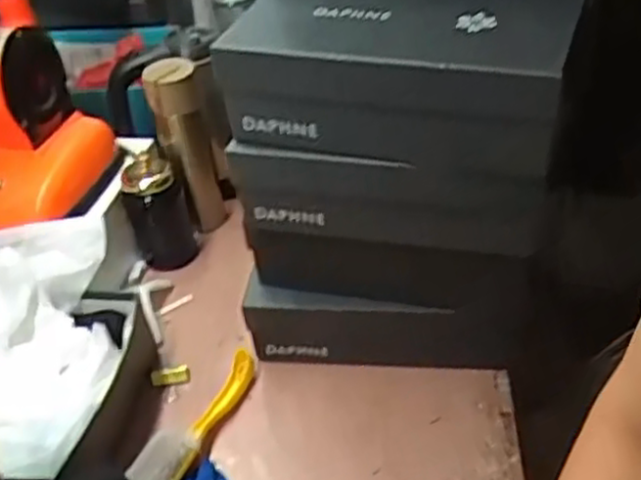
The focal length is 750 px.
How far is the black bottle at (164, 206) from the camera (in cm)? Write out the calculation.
Endpoints: (138, 154), (177, 268)
Actual size ≈ 16.2 cm
Apparent size = sqrt((177 - 138)^2 + (268 - 154)^2) = 120 px
Depth = focal length * actual size / apparent size = 750 * 16.2 / 120 = 101.2 cm
